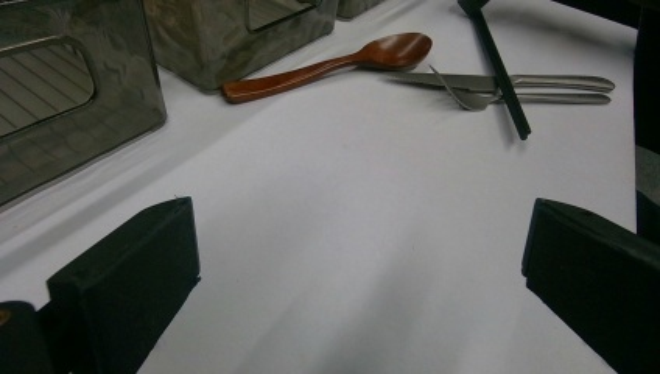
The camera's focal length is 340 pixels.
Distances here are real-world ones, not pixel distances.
Input: What is the distance between the spot at pixel [248, 184] and the spot at pixel [44, 167], measured point to point? Answer in a sentence.
Output: The actual distance between the spot at pixel [248, 184] and the spot at pixel [44, 167] is close to 9.3cm.
Input: What is the distance between the spot at pixel [287, 94] and the spot at pixel [139, 228], measured point to point? Answer in a sentence.
Output: The actual distance between the spot at pixel [287, 94] and the spot at pixel [139, 228] is close to 18.4cm.
Input: What is the distance between the spot at pixel [380, 278] and the spot at pixel [371, 92], measured point to point? Answer in a sentence.
Output: The actual distance between the spot at pixel [380, 278] and the spot at pixel [371, 92] is close to 14.8cm.
